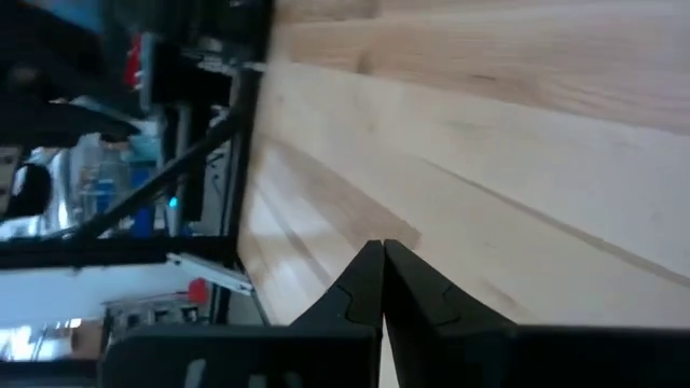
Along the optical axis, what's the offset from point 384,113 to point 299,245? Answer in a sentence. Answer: It's 127mm farther away.
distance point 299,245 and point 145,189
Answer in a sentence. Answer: The distance is about 277mm.
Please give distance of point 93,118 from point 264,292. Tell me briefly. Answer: Approximately 336mm.
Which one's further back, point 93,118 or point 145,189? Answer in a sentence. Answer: Point 145,189 is the farther one.
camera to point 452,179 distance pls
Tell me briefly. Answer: 201mm or so.
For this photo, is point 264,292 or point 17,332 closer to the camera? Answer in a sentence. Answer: The nearer one is point 264,292.
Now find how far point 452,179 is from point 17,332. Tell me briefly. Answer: About 4519mm.
